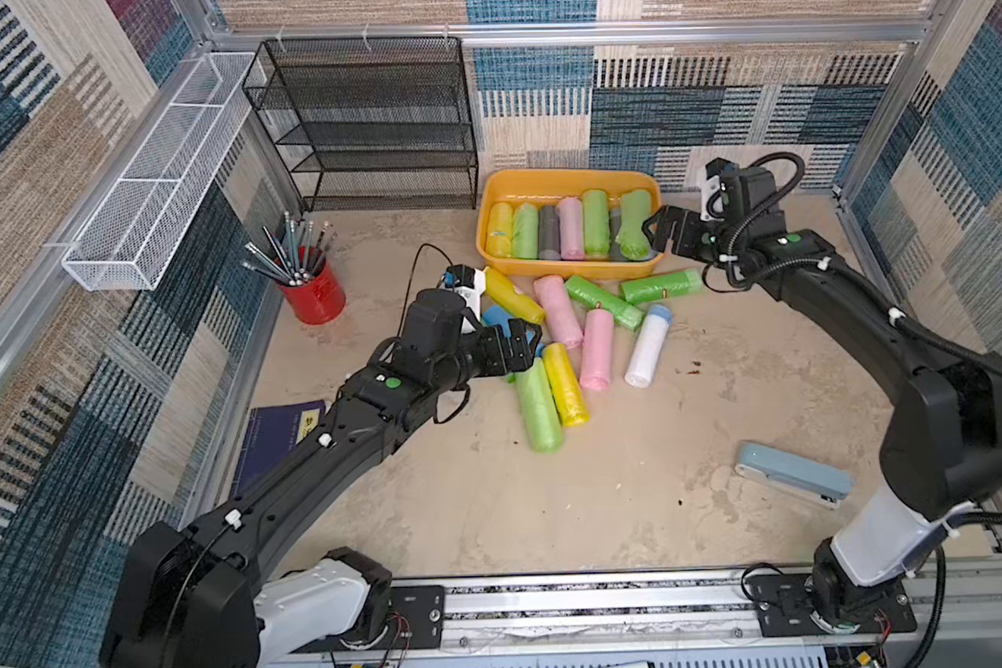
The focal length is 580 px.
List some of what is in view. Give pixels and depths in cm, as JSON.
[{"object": "yellow trash bag roll", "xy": [500, 224], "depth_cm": 113.0}, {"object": "middle pink roll", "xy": [598, 324], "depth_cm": 99.4}, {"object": "small dark grey roll", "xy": [549, 216], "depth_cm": 114.4}, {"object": "pink roll beside grey", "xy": [571, 207], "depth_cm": 116.2}, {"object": "white roll with blue band", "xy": [651, 341], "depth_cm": 96.7}, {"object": "black mesh shelf rack", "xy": [358, 122], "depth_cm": 111.4}]
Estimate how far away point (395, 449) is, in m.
0.572
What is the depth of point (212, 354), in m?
0.960
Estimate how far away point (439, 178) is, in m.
1.219
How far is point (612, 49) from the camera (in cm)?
100.8
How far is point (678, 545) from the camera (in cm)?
80.6
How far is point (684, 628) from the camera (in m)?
0.741
